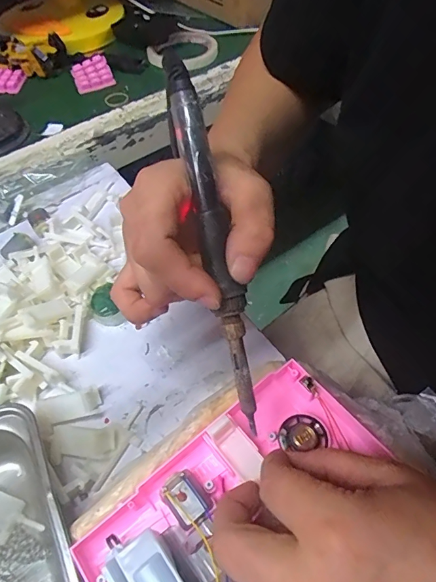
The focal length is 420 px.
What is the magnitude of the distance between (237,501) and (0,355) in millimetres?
202

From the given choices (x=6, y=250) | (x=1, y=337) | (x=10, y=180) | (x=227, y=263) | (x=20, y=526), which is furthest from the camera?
(x=10, y=180)

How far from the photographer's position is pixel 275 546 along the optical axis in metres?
0.171

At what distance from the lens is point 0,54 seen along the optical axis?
23.41 inches

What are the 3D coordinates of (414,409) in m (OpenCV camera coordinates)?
(0.125, 0.075, 0.267)

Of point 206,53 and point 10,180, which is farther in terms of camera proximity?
point 206,53

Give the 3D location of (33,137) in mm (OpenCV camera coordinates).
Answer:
(-217, -180, 496)

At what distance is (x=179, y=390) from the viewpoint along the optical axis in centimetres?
30.8

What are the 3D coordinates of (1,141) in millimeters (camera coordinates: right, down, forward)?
(-249, -171, 484)

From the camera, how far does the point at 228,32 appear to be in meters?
0.623

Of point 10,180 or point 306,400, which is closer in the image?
point 306,400

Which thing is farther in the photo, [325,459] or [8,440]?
[8,440]

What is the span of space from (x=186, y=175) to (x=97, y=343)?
0.177m

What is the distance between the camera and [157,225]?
0.197m

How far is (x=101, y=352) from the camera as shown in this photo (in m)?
0.332

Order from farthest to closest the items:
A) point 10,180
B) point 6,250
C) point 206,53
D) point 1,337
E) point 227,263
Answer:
point 206,53
point 10,180
point 6,250
point 1,337
point 227,263

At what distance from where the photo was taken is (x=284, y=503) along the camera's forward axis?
0.179 metres

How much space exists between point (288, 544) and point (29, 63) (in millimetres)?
644

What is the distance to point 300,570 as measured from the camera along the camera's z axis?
0.526 ft

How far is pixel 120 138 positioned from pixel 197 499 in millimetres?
402

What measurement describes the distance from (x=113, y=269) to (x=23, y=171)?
6.75 inches

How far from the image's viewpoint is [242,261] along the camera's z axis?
20.6 centimetres
